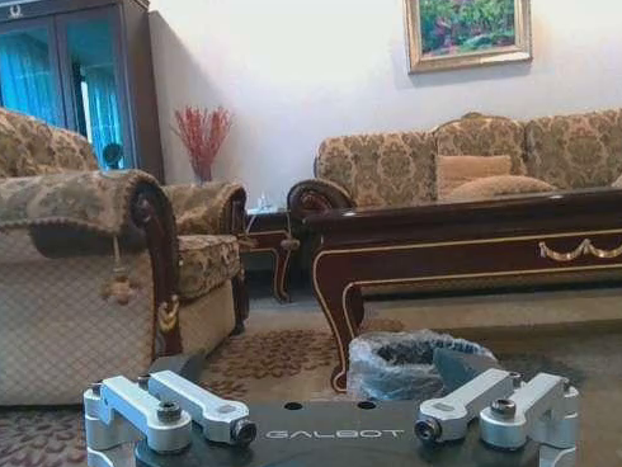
Prompt: depth of the spot at pixel (x=593, y=140)
Use metres.
Response: 3.07

Prompt: How far is the spot at pixel (x=163, y=324) from me, looking through this camera? Use metres.
Response: 1.37

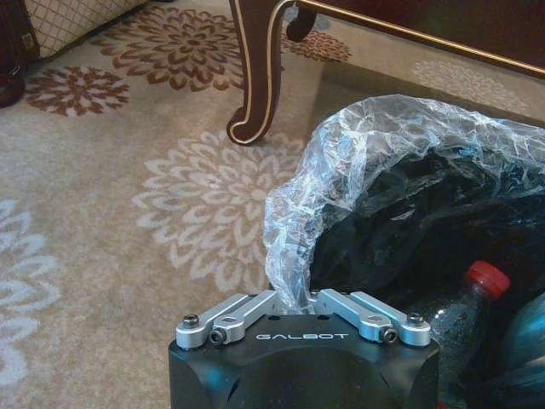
Prompt: depth of the spot at pixel (x=304, y=80)
Use metres.
Response: 1.07

Prompt: How far is the spot at pixel (x=129, y=279) from me, looking through this camera? Use metres.
Response: 0.51

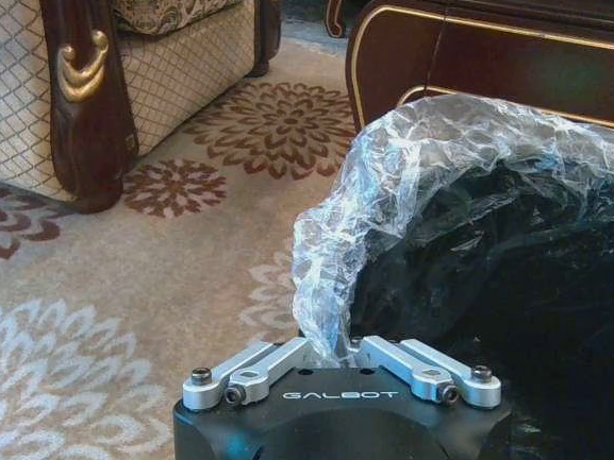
Prompt: depth of the spot at pixel (x=186, y=109)
Use metres.
Response: 1.04

Prompt: How far is the spot at pixel (x=210, y=209) from me, looking through this camera? Use metres.
Response: 0.87

